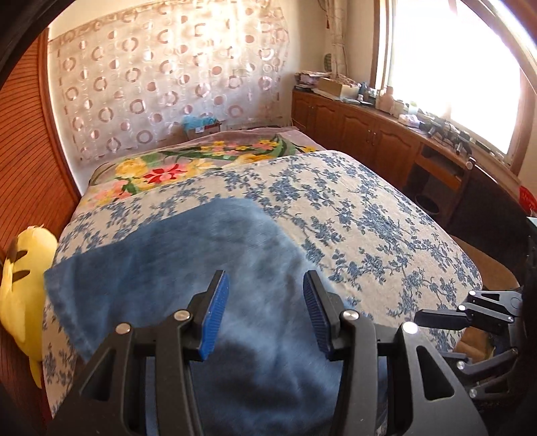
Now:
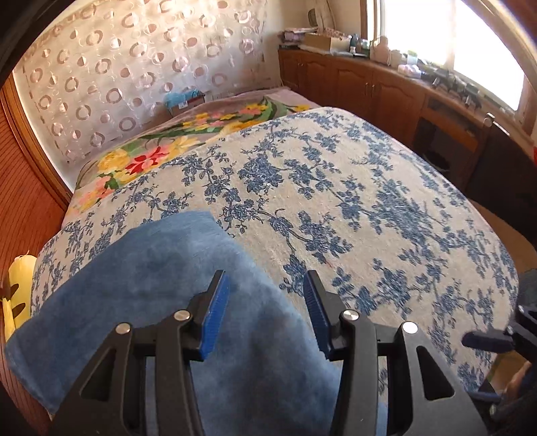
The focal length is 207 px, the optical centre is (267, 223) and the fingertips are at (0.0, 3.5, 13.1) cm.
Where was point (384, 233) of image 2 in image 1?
[367, 235]
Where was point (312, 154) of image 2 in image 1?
[320, 183]
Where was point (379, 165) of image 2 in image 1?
[367, 194]
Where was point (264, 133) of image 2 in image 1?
[286, 164]
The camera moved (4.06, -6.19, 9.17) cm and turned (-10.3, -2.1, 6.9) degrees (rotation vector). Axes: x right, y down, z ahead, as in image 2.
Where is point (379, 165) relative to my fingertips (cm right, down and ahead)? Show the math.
Match in image 1: (367, 194)
Lens distortion: too large to triangulate
Estimated depth ≈ 24.1 cm
Right of the camera ≈ 15.1 cm
Down from the camera ≈ -7.7 cm
Offset = (right, down, depth) - fingertips = (15.1, -7.7, 24.1) - (0.0, 3.5, 13.1) = (15.1, -11.2, 11.0) cm
Would closing now pinch that exact spot? no
